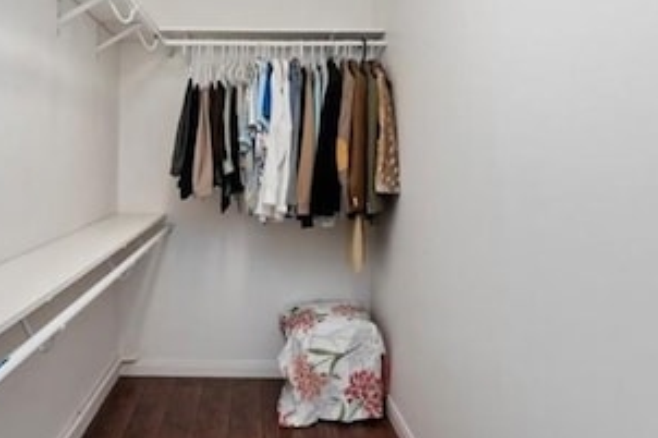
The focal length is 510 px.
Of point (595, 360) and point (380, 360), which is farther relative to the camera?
point (380, 360)

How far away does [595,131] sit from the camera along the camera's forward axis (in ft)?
3.62

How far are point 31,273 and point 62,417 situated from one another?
0.97m

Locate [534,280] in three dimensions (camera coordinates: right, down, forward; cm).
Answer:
(47, 13, 136)

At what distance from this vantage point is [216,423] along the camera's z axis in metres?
2.52

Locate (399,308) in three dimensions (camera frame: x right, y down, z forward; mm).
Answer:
(283, 378, 2479)

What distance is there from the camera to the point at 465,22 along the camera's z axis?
1.65m

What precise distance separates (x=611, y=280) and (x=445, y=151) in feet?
2.80

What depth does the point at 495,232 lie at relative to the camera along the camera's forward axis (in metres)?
1.54

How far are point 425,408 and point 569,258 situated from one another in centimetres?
118

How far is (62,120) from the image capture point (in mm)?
1956

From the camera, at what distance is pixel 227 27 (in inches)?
107

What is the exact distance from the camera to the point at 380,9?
2.67 m

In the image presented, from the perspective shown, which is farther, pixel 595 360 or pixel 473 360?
pixel 473 360

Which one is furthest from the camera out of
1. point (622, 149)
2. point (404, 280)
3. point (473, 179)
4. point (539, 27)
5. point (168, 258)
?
point (168, 258)

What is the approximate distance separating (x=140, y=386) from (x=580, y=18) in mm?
2702

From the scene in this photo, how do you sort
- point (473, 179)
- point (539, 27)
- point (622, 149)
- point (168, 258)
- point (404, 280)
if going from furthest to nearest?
point (168, 258), point (404, 280), point (473, 179), point (539, 27), point (622, 149)

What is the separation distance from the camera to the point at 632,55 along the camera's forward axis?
3.24 feet

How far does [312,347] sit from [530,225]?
4.79 ft

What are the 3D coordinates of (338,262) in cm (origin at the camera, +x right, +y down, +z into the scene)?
(2, 22, 306)

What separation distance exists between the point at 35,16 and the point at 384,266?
6.46ft

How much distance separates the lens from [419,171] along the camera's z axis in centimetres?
214
